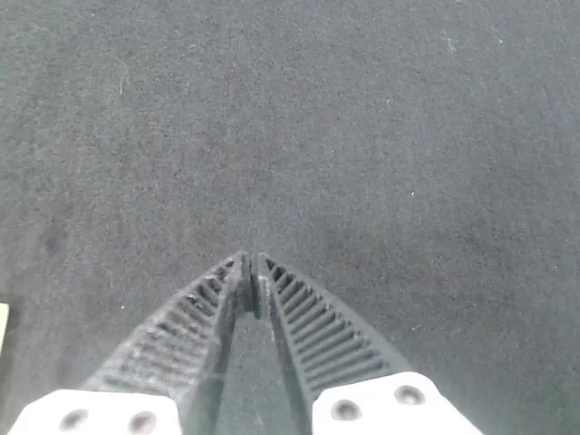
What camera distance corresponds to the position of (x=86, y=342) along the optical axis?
162 millimetres

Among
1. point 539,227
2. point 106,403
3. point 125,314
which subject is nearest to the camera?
point 106,403

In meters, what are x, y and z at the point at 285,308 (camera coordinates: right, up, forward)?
(0.000, -0.025, 0.108)

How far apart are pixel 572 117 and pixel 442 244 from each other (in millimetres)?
99

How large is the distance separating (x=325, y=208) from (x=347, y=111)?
1.98 inches

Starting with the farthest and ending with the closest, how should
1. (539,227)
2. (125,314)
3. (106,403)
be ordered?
(539,227)
(125,314)
(106,403)

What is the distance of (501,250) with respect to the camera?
0.18m

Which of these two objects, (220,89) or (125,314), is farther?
(220,89)

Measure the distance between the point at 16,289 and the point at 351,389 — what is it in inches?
5.84

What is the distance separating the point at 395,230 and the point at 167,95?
0.12 meters

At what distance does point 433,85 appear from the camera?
206 millimetres

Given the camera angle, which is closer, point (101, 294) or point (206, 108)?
point (101, 294)

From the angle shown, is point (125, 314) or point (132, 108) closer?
point (125, 314)

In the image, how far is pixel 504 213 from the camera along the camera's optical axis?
7.44 inches

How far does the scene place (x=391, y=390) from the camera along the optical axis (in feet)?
0.26

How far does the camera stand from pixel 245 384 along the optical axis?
162 mm

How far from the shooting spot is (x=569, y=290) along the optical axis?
0.18 meters

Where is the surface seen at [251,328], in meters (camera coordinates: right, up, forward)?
(-0.014, -0.048, 0.168)

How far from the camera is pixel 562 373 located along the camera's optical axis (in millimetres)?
171

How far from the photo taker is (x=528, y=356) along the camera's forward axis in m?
0.17

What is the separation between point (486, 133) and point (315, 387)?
6.51 inches

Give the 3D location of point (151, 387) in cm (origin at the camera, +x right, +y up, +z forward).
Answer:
(-2.6, -3.5, 8.2)

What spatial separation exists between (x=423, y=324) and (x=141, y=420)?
130 millimetres
